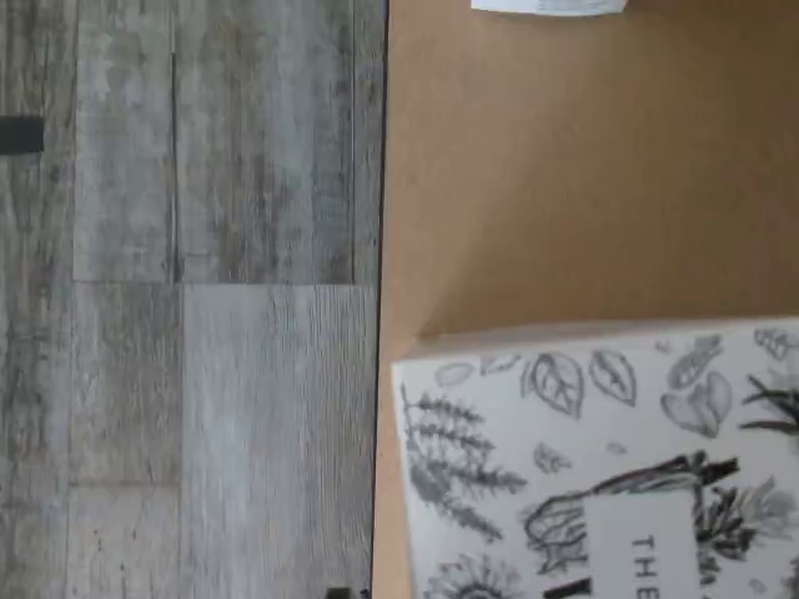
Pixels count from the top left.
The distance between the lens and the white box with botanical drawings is 0.105 m.
